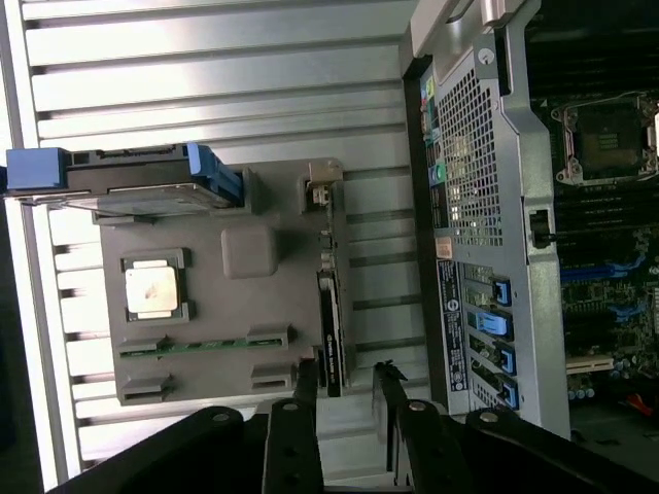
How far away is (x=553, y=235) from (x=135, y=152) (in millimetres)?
219

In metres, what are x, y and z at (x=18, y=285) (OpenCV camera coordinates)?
(-0.283, 0.031, 0.366)

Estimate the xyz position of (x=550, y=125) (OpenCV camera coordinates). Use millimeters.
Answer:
(197, -113, 357)

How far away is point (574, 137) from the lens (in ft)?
1.172

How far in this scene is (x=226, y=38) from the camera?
36.2cm

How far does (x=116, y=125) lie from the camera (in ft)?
1.190

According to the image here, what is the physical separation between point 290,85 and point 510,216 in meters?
0.237

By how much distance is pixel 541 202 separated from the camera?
0.207 metres

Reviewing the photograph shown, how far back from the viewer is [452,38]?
0.270 meters

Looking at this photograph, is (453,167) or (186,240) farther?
(186,240)

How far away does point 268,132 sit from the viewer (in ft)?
1.205

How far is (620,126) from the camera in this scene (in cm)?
35.8

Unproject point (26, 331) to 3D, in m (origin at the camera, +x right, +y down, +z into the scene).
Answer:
(-0.277, 0.074, 0.367)

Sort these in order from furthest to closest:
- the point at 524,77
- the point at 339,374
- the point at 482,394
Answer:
the point at 482,394, the point at 339,374, the point at 524,77

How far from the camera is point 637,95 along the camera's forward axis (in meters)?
0.357

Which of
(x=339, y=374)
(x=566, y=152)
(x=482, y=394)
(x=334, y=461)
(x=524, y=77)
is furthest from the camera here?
(x=334, y=461)

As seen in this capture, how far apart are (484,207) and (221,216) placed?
22.0 centimetres

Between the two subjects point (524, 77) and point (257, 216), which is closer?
point (524, 77)

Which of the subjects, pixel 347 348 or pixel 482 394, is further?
pixel 347 348

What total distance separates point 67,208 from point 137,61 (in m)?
0.147

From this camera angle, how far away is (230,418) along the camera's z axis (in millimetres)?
99

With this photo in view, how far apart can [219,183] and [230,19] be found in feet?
0.655

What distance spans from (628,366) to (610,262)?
98 millimetres
